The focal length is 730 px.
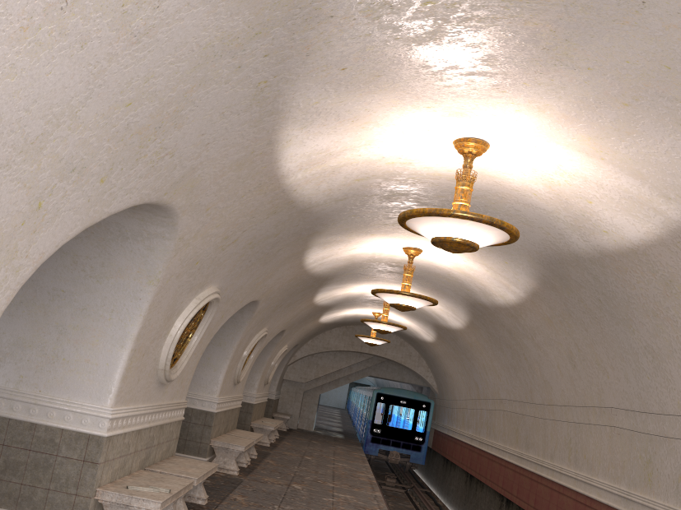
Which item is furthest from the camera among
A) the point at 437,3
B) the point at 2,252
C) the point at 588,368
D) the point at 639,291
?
the point at 588,368

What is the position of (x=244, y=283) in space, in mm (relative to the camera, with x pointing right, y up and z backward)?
(-1245, -370, -9466)

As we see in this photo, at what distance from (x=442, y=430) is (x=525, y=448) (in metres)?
10.3

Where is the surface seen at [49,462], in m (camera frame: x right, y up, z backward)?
(-2.60, -1.86, -6.40)

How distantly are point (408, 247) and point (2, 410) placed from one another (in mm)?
6184

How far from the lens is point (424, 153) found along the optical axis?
661 centimetres

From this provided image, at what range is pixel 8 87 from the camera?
2.93 meters

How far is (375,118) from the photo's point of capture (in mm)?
5686

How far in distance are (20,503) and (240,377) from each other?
793 cm

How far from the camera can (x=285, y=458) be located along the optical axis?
53.2 ft

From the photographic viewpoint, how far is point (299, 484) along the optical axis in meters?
12.7

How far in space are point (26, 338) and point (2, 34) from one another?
451 cm

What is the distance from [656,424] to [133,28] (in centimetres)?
705

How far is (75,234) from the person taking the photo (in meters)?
4.32

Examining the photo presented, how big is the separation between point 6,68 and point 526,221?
6.02 meters

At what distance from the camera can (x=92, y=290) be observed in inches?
254

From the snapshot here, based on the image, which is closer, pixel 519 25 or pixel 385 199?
pixel 519 25

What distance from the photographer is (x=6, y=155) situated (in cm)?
322

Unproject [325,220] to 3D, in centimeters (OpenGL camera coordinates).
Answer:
(-18, 41, -865)

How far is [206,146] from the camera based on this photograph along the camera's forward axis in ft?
16.0

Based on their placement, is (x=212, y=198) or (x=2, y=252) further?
(x=212, y=198)

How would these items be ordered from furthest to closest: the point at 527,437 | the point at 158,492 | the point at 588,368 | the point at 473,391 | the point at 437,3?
the point at 473,391 → the point at 527,437 → the point at 588,368 → the point at 158,492 → the point at 437,3

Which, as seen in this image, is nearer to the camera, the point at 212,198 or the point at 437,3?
the point at 437,3
